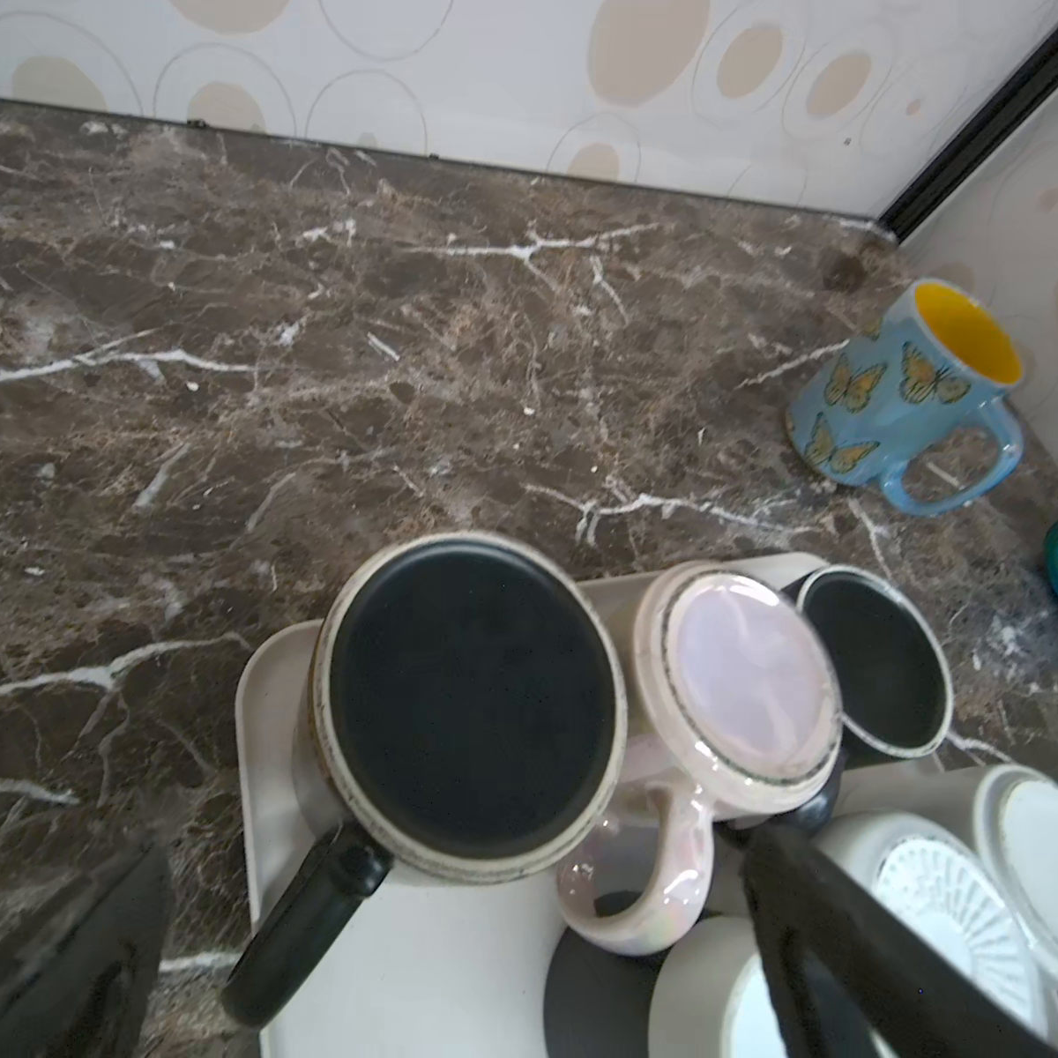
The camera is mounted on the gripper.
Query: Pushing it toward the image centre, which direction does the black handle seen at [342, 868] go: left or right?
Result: right
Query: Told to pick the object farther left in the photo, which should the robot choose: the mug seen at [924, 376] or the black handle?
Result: the black handle
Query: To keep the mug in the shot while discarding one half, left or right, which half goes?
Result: left
